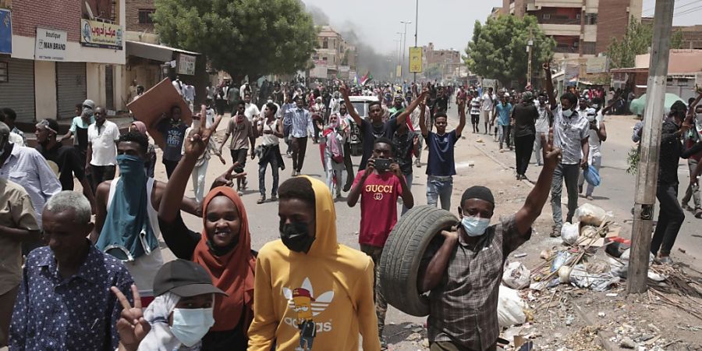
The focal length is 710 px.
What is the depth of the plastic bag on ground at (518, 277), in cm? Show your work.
Opposite edges: (503, 275), (531, 275)
Physical size ≈ 28.2 cm
Size in pixels = 531 - 503 = 28 px
Depth = focal length * physical size / size in pixels = 710 * 28.2 / 28 = 715.1 cm
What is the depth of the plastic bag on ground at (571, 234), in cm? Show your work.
Opposite edges: (569, 222), (569, 244)
Physical size ≈ 25.3 cm
Size in pixels = 244 - 222 = 22 px
Depth = focal length * physical size / size in pixels = 710 * 25.3 / 22 = 816.5 cm
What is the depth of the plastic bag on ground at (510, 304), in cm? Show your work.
Opposite edges: (503, 284), (503, 328)
Physical size ≈ 37.4 cm
Size in pixels = 328 - 284 = 44 px
Depth = focal length * physical size / size in pixels = 710 * 37.4 / 44 = 603.5 cm
